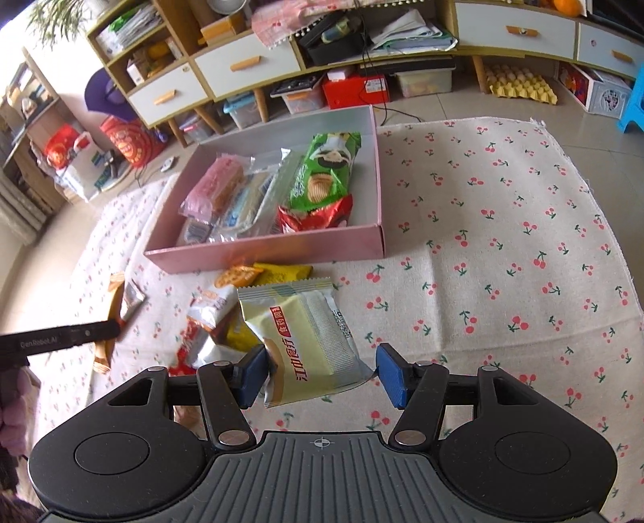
Measured across, the green pack at (323, 177) comes to 5.1 cm.
Of the green pack at (323, 177) and the pale yellow packet at (298, 320), the one farther from the camera is the green pack.
Seen from the camera, the cherry-print cloth at (504, 267) lies at a depth of 21.9 cm.
